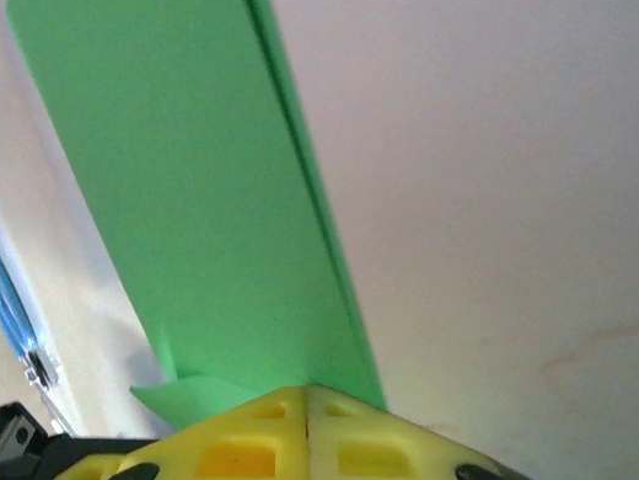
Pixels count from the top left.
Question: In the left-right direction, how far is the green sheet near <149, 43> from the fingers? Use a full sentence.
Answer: Seen from the wrist camera, the green sheet near <149, 43> is offset from the fingertips by 3.0cm to the left.

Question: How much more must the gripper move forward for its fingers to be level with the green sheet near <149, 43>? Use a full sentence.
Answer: Looking down the gripper's axis, the fingertips are behind the green sheet near <149, 43> by 2.6cm.

